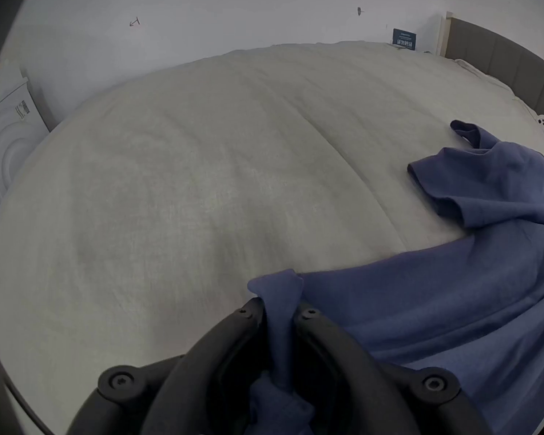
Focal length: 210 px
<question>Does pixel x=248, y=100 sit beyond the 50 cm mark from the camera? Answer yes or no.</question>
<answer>No.</answer>
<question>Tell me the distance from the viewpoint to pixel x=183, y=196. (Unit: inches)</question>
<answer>6</answer>
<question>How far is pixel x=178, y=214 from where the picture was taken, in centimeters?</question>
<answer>14</answer>
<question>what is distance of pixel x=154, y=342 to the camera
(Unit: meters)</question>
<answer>0.09</answer>
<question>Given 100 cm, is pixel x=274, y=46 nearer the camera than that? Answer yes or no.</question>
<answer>Yes.</answer>
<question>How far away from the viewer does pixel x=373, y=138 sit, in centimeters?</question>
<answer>17</answer>
